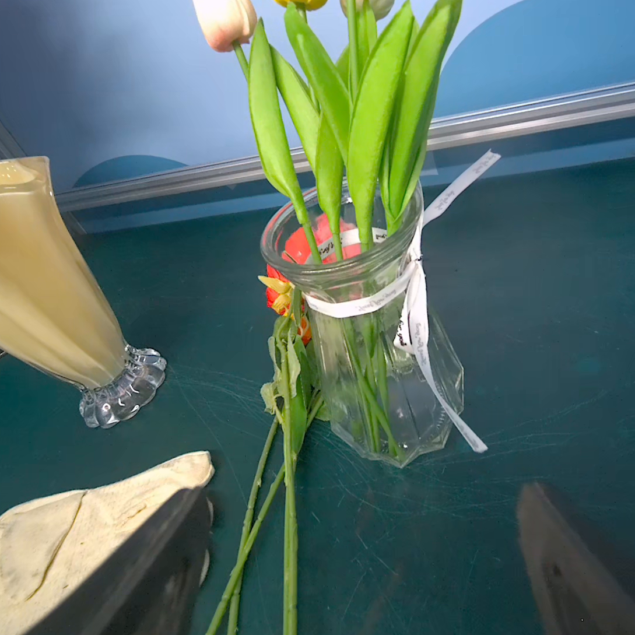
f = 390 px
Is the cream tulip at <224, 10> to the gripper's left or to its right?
Left.
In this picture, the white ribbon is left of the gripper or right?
Right.
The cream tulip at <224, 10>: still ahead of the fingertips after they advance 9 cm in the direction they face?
Yes.
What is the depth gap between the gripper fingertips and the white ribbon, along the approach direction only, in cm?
Approximately 13.4 cm.
